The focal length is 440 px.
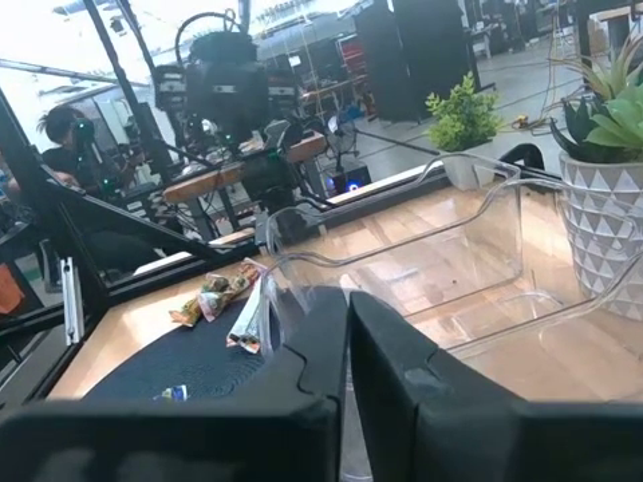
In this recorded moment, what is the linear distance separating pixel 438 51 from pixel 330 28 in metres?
1.194

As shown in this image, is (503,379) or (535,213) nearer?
(503,379)

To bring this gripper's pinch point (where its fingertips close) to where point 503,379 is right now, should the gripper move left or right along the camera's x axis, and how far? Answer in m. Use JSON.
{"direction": "right", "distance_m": 0.127}

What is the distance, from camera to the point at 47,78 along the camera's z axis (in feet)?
10.472

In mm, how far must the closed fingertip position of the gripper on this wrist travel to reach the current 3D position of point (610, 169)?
280

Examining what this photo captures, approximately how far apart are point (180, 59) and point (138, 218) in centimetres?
28.5

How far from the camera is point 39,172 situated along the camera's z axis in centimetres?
68.1

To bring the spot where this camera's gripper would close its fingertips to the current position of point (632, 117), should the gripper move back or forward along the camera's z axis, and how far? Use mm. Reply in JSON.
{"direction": "forward", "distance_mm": 189}

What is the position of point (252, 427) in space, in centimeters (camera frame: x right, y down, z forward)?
(-0.5, 1.5, 3.4)

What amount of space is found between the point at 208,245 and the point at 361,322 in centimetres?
71.2

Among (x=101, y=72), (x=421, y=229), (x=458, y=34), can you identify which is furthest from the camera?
(x=458, y=34)

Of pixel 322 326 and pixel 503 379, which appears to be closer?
pixel 322 326

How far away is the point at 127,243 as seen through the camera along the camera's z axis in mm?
770

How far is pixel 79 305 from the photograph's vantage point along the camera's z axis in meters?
0.694

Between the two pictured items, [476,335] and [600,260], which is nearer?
[600,260]

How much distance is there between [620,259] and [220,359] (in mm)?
386

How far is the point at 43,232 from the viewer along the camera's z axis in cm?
74.0

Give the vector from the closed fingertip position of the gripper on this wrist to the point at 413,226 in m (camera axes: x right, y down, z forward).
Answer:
(0.130, -0.039, 0.550)

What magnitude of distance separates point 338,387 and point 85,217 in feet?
2.533

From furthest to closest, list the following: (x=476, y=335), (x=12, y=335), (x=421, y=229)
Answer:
(x=12, y=335) → (x=421, y=229) → (x=476, y=335)

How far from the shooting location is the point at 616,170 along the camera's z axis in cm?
29.9

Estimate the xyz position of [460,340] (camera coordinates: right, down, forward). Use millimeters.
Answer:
(120, 87, 381)

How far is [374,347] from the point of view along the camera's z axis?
7.7 cm

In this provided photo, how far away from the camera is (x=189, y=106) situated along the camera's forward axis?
575mm

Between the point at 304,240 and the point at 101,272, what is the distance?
36.9 cm

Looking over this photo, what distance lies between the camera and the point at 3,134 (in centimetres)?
66.2

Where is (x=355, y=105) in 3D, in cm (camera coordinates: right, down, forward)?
(36.9, -148.6, 475.3)
